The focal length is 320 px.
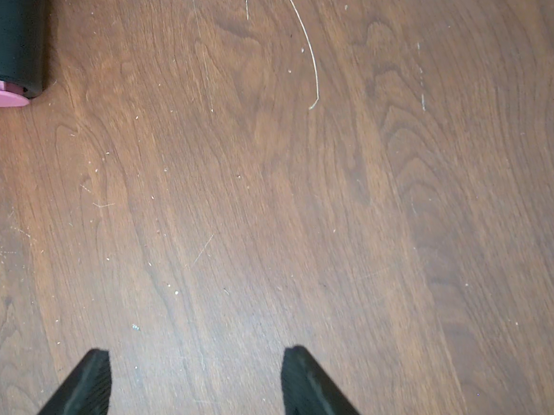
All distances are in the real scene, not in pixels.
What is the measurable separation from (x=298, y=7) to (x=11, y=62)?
0.698 feet

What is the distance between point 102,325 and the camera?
0.814 feet

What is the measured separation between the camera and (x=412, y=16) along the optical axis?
0.757ft

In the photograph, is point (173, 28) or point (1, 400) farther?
point (1, 400)

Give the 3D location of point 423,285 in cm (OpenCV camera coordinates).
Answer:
(9.1, 4.7, 24.3)

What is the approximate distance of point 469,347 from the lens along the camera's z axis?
246 millimetres

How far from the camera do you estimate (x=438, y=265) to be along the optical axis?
24.2cm

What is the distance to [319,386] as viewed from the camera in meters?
0.09

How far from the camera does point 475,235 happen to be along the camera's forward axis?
24.1 centimetres

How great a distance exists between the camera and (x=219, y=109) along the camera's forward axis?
0.774 feet

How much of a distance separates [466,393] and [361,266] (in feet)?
0.32

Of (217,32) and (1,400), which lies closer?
(217,32)

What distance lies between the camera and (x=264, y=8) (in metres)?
0.23

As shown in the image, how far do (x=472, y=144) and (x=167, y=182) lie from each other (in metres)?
0.21

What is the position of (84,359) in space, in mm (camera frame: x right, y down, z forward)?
(-52, 38, 78)

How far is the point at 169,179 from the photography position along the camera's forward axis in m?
0.24

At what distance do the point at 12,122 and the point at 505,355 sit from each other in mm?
405

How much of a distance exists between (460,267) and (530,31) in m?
0.14

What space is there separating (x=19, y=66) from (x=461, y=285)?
340 mm

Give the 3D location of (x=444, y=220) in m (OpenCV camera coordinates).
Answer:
(0.104, 0.006, 0.240)
